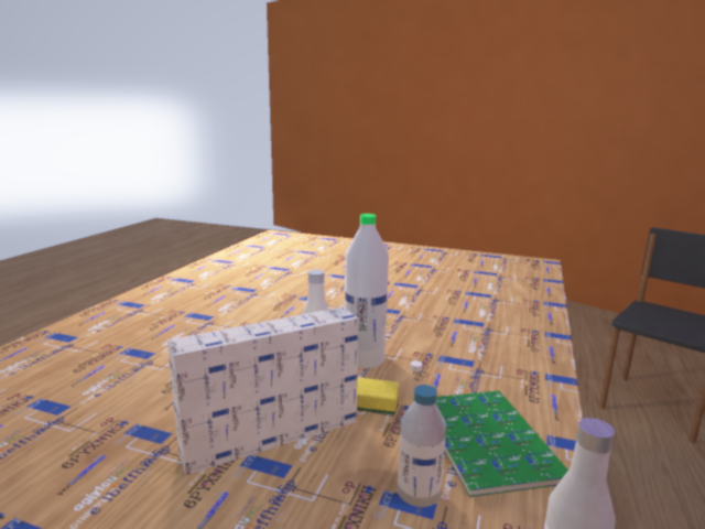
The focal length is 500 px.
In camera coordinates, the book @ (495, 445) has a depth of 78.0 centimetres.
The camera sees the sponge @ (377, 396) at a depth of 87.2 centimetres.
Out of the box @ (262, 385) and the bottle @ (421, 450), the one further from the camera is the box.
Point (195, 459) is at a depth of 72.4 centimetres.
The camera sees point (425, 429) at a depth of 64.2 centimetres.
The camera sees point (255, 277) at a depth of 157.9 centimetres.
